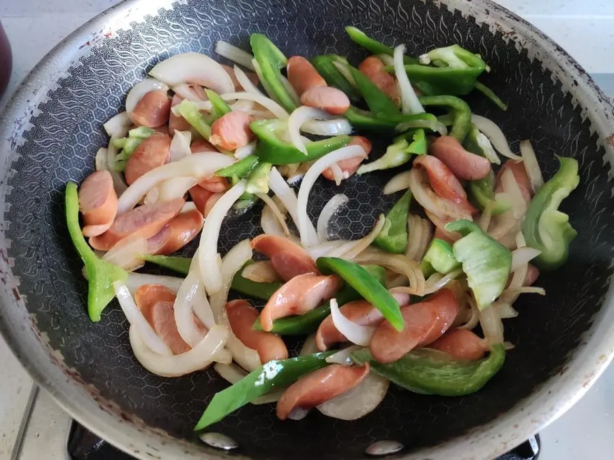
[request] How far does the white onion ring at x=213, y=237 lie from the point of view of this shot? A rough figure will do.
[reply] 375 mm
[request] depth of the stir-fried food
A rough figure will do.
[reply] 359 mm
[request] the depth at the sliced onion at x=172, y=171? A rough figure will do.
[reply] 390 mm
[request] Let me know the depth of the green bell pepper slice at x=436, y=372. A rough figure will do.
[reply] 331 mm
[request] Where along the depth axis is the sliced sausage at x=138, y=223, counting from the camera? A rough figure will do.
[reply] 376 mm
